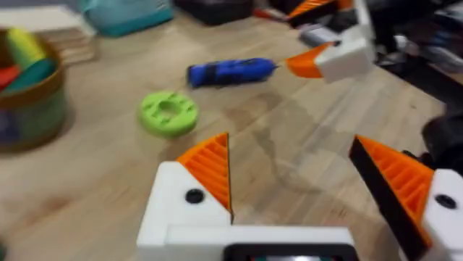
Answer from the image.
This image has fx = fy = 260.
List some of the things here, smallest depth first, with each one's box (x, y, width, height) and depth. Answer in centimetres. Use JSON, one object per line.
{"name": "round brown container", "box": [0, 29, 67, 123], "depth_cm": 28.3}
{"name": "yellow marker", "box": [7, 28, 39, 43], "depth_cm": 30.1}
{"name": "lime green ring", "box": [138, 91, 61, 47], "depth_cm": 42.5}
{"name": "teal pouch", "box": [80, 0, 93, 37], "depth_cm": 53.1}

